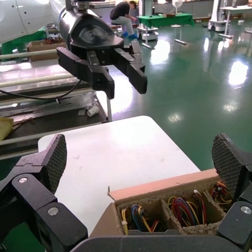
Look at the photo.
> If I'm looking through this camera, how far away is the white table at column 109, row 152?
1.00 m from the camera.
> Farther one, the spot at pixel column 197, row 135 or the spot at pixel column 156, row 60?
The spot at pixel column 156, row 60, by depth.
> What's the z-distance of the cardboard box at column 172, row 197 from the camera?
The camera is 0.45 m from the cardboard box at column 172, row 197.
